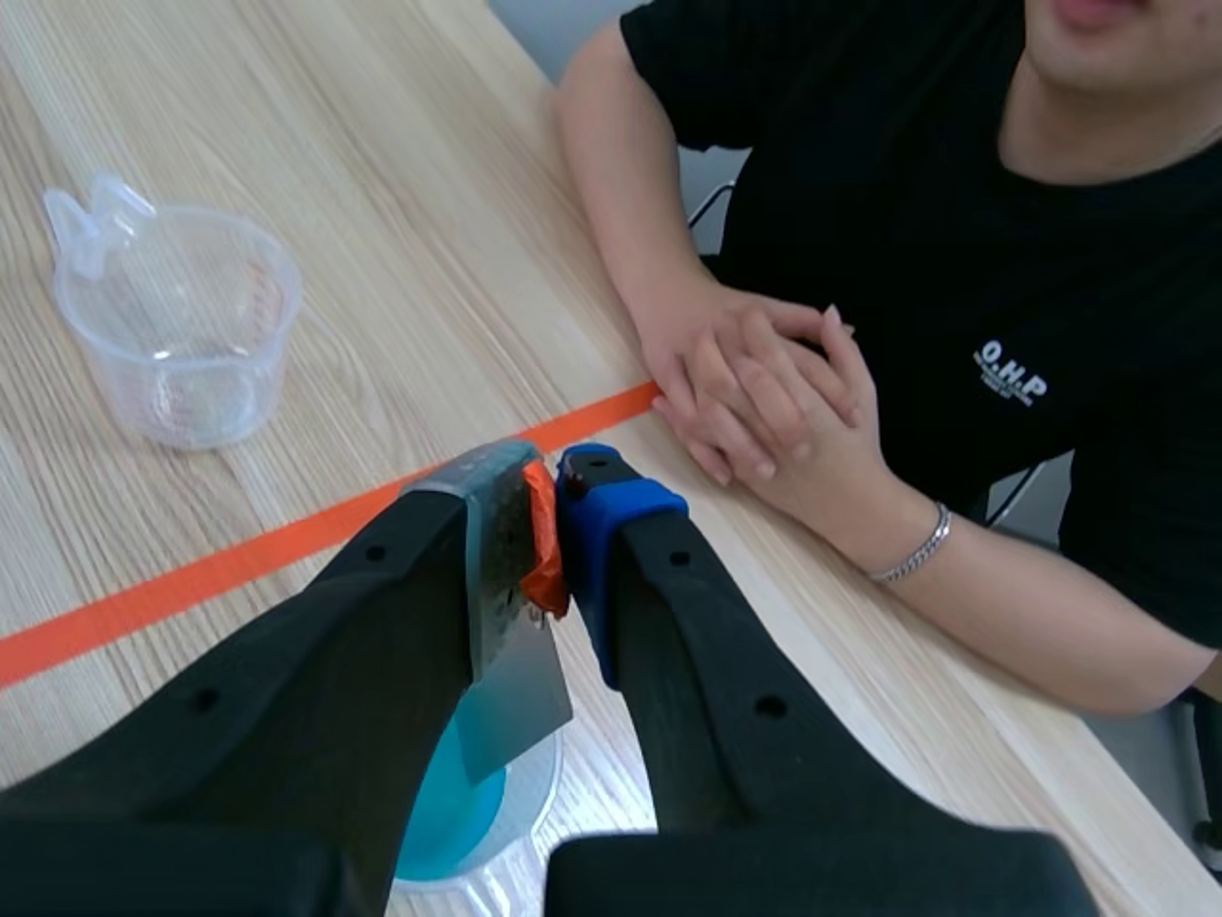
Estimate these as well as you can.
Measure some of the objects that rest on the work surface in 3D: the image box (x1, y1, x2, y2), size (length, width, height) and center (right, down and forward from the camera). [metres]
clear plastic measuring cup: [44, 176, 300, 449], [0.120, 0.092, 0.087], [-0.206, -0.066, 0.361] m

